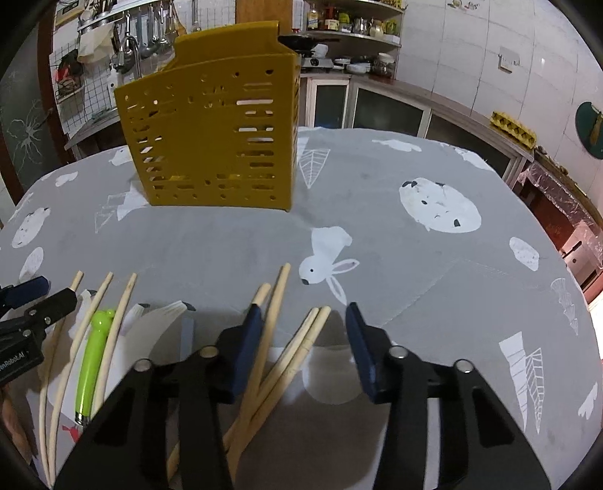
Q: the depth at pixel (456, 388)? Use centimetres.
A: 5.4
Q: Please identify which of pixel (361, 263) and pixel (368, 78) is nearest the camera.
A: pixel (361, 263)
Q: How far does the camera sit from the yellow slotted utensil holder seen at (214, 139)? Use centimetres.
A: 15.4
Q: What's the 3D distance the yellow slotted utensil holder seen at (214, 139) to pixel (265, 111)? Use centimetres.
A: 4.5
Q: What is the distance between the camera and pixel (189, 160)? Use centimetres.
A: 16.7
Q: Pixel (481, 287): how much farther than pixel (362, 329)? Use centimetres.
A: 5.9
